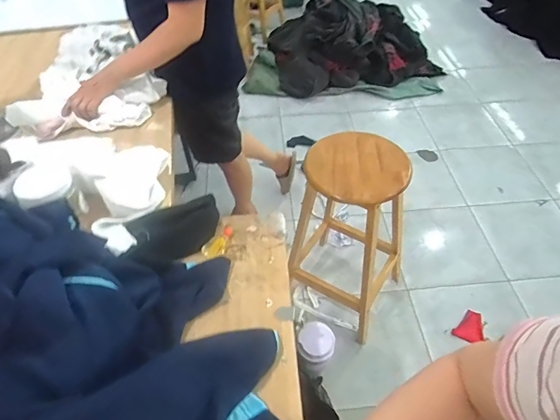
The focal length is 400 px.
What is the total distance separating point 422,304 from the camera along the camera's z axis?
4.727ft

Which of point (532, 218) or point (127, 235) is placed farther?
point (532, 218)

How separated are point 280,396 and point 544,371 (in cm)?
35.2

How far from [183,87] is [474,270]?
1.245 meters

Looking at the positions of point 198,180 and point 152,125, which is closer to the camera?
point 152,125

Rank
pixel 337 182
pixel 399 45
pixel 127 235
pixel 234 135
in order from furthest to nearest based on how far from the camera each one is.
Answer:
pixel 399 45 > pixel 234 135 > pixel 337 182 > pixel 127 235

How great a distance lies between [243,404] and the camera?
511mm

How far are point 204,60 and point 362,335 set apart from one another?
3.229 feet

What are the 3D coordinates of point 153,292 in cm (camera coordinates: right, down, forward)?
(-17.8, 11.6, 57.0)

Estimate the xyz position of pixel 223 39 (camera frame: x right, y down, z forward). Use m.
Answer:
(-0.144, -0.435, 1.028)

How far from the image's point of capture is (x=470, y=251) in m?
1.583

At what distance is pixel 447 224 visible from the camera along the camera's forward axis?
1677 millimetres

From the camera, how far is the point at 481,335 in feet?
4.369

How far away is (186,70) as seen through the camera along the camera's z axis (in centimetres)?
101.4

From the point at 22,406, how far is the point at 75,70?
935 millimetres

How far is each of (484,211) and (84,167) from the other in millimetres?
1562

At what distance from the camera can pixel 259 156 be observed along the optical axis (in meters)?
1.676

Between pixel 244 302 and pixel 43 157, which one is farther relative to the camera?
pixel 43 157

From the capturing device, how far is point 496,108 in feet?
7.256

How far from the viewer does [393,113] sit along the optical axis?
7.312 feet

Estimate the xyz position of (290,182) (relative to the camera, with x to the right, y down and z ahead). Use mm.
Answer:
(49, -123, 1824)

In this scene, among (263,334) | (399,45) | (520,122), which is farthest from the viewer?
(399,45)

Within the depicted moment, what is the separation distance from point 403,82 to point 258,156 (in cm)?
117.5
